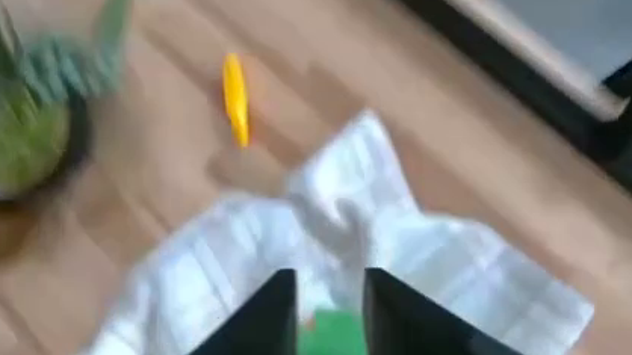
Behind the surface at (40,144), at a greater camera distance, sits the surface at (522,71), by 6.2 centimeters.
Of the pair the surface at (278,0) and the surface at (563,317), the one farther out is the surface at (278,0).
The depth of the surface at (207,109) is 35.9 centimeters.
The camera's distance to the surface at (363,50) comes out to 36.1 centimeters.
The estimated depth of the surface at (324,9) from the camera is 37.0 centimeters.
